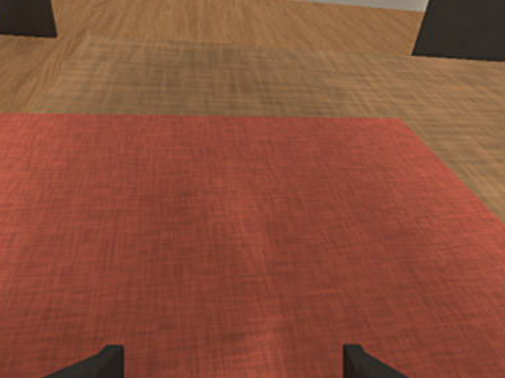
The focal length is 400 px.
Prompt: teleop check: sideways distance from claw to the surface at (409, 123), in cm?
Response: 11.6 cm right

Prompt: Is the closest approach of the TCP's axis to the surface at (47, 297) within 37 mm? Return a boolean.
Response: False

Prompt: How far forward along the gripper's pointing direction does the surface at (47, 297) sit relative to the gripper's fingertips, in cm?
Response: 3.0 cm

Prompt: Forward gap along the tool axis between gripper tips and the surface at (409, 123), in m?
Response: 0.188 m

